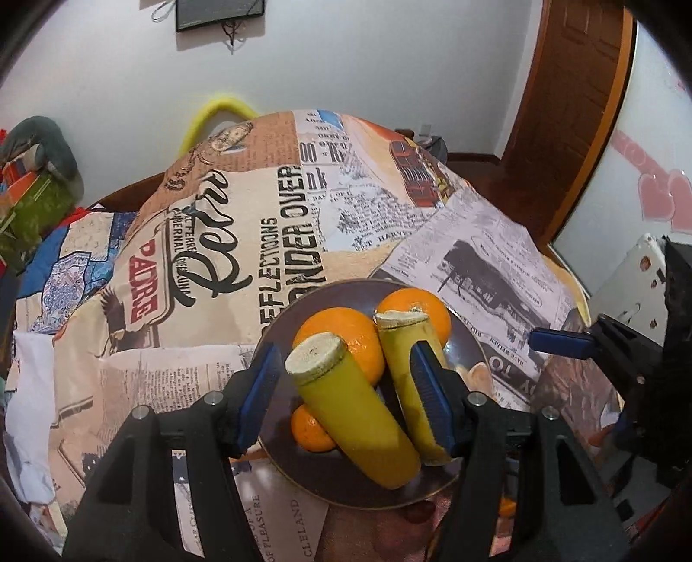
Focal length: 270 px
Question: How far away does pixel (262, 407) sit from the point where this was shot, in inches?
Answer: 3.3 inches.

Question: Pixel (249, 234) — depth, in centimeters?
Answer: 34.1 centimeters.

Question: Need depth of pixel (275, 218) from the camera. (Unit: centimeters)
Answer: 37.1 centimeters.

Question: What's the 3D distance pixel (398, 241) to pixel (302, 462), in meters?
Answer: 0.255 meters.

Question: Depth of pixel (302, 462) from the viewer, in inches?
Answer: 5.9 inches.

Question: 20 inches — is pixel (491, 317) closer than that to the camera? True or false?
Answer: True.

